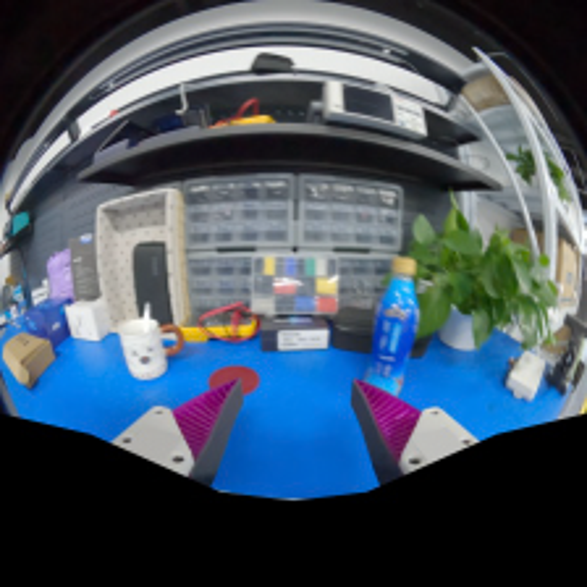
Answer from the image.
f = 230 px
distance from camera to the white box located at (305,334)?
approximately 44.3 cm
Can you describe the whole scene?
A gripper with purple ridged fingers faces a bright blue work surface holding a mug, a bottle, a red disc and a leafy plant. Behind them are clear-fronted storage drawers and a light-coloured bin. A dark shelf above carries equipment, including a device with a screen.
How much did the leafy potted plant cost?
The photo can't show what the plant cost, so I can't tell.
Any idea how far the white mug located at (145,347) is from the white box located at (305,334)?
approximately 29.5 cm
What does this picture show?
It shows a wide-angle view of a cluttered workbench, with a two-fingered gripper reaching in from the bottom edge.
How do the white mug located at (145,347) and pixel (294,166) compare, which is closer to the camera?
the white mug located at (145,347)
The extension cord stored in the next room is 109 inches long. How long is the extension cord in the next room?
The extension cord is 109 inches long.
